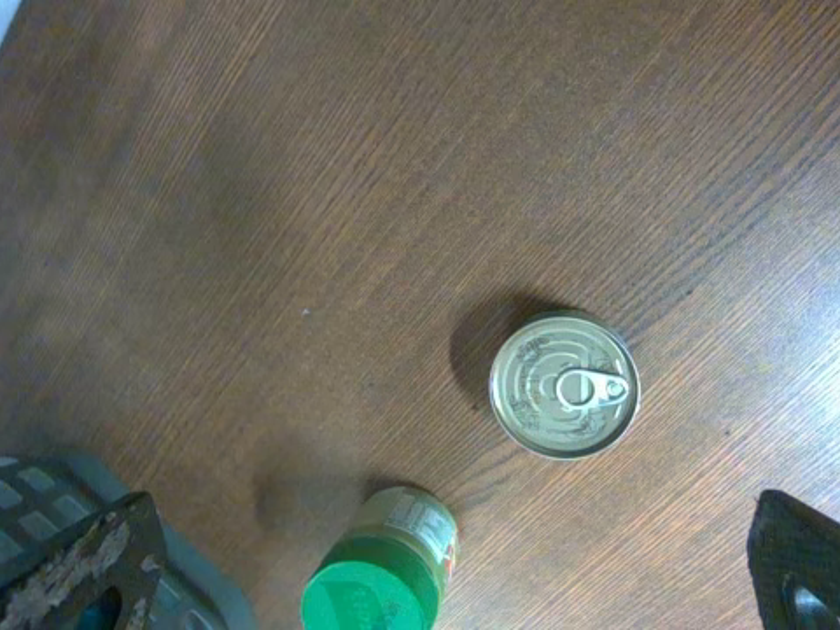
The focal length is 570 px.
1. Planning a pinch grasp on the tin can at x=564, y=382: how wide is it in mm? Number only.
75
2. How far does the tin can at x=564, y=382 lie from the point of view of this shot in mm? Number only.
291
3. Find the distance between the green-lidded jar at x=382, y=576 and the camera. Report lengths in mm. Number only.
273
